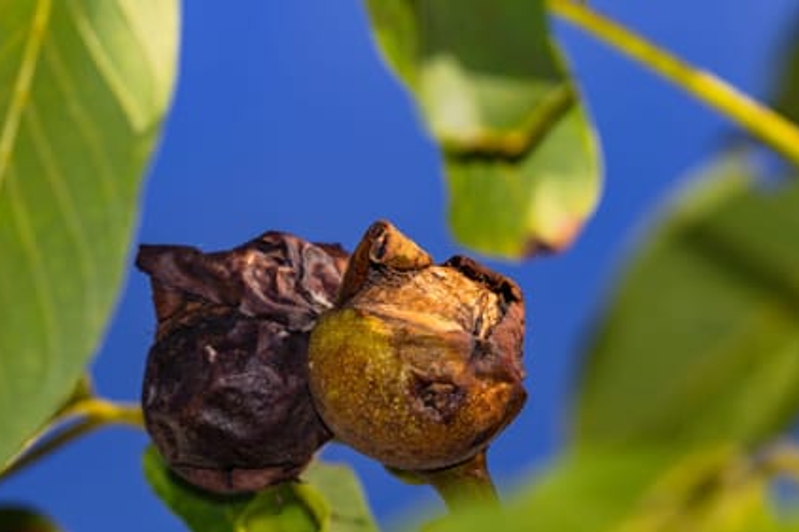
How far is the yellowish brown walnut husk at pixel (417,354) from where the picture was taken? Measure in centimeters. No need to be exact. I'd say 41 cm.
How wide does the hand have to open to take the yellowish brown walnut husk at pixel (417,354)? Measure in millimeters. I'd put it at 38 mm.
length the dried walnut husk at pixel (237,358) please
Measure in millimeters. 49 mm.
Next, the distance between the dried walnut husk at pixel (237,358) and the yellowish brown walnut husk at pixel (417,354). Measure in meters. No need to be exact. Roughly 0.05 m.
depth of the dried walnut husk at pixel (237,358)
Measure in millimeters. Maybe 443 mm.
